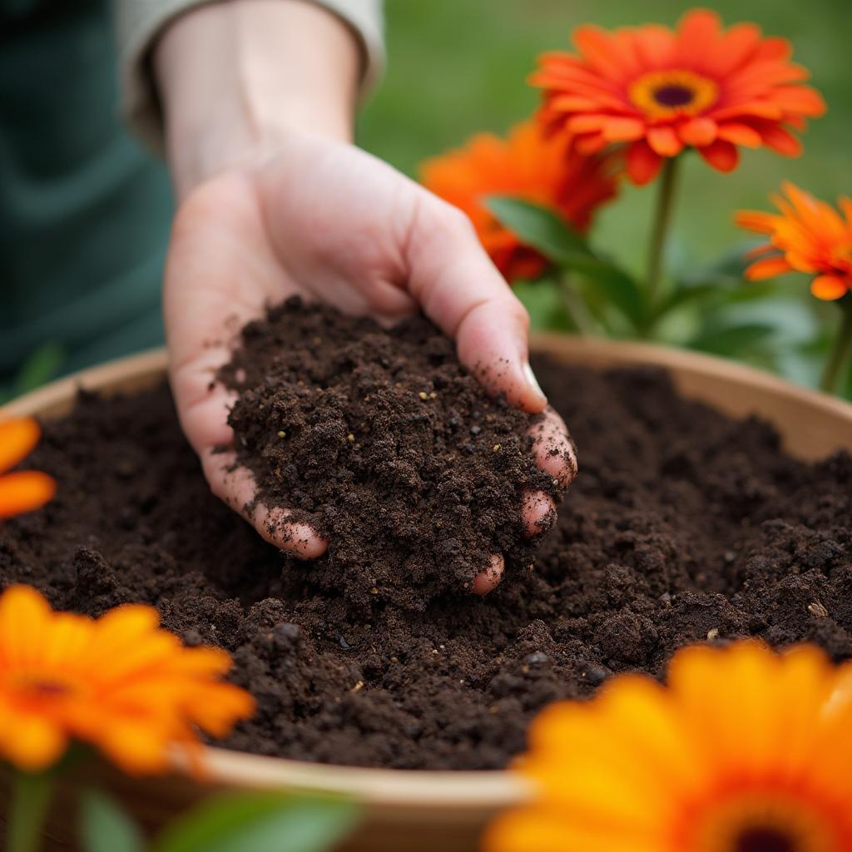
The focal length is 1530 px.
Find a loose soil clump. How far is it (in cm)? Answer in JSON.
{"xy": [381, 453], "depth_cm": 38.3}
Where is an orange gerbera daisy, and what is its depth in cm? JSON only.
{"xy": [676, 91], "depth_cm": 46.3}
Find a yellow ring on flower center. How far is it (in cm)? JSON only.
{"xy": [672, 93], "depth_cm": 46.2}
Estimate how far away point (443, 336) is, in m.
0.42
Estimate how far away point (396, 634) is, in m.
0.38
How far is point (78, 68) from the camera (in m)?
0.56
